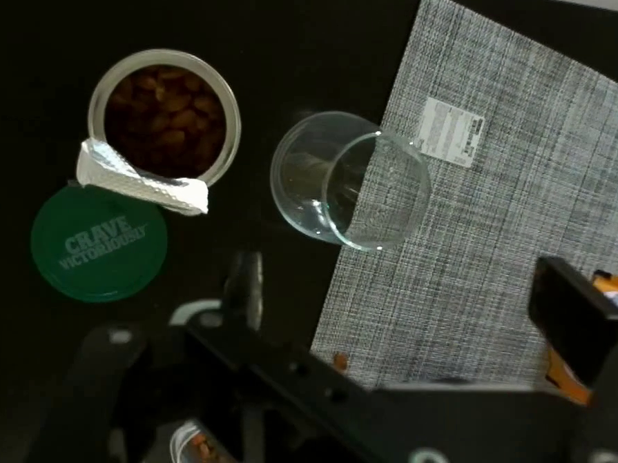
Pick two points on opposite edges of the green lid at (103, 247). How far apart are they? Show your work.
Physical size ≈ 8.8 cm
Opposite edges: (33, 227), (161, 265)
Size in the image = √((161 - 33)² + (265 - 227)²) = 134 px
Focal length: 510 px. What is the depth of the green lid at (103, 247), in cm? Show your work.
Distance from the camera = focal length × physical size / size in the image = 510 × 8.8 / 134 = 33.5 cm
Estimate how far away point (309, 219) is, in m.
0.338
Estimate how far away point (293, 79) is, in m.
0.373
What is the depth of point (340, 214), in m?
0.400
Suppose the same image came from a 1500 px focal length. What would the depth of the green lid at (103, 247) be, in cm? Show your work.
Distance from the camera = focal length × physical size / size in the image = 1500 × 8.8 / 134 = 98.5 cm
